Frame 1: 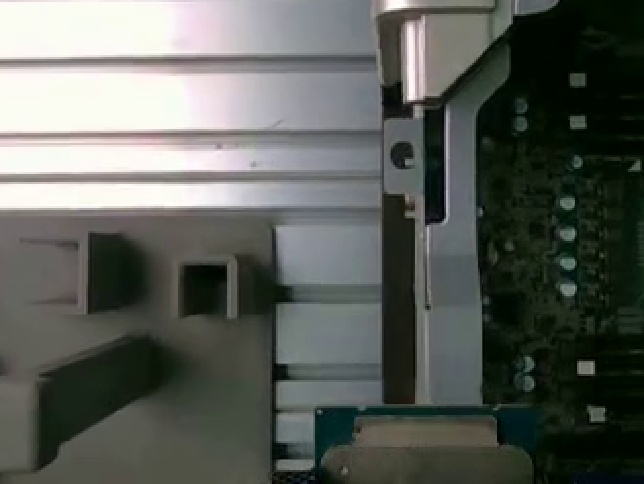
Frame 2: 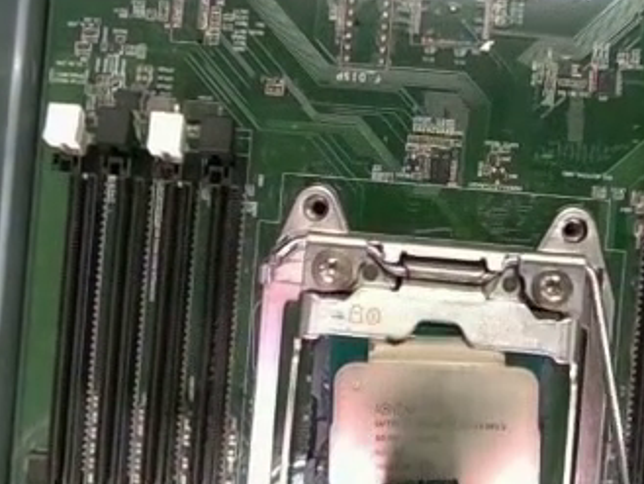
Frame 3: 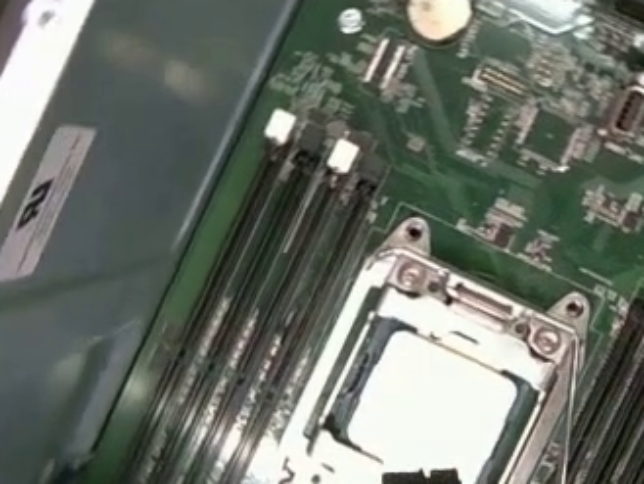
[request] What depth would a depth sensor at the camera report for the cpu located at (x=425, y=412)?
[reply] 23.9 centimeters
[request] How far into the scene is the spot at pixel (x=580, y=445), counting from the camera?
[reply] 24.0 centimeters
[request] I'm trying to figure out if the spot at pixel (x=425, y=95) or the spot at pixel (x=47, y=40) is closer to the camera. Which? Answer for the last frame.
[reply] the spot at pixel (x=47, y=40)
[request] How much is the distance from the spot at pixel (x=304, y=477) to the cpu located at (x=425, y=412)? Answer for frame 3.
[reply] 4.4 centimeters
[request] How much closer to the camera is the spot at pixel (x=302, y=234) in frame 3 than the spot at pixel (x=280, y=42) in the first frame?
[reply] 15.9 centimeters
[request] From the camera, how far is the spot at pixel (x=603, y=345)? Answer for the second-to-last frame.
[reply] 16.3 centimeters
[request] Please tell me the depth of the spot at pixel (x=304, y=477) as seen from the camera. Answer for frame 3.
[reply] 24.8 centimeters
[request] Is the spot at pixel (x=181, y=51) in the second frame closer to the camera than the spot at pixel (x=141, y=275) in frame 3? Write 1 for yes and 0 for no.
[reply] 1
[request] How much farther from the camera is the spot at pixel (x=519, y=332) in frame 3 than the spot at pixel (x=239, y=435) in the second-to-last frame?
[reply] 6.8 centimeters
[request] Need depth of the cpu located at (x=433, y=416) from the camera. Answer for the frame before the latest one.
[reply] 16.1 centimeters
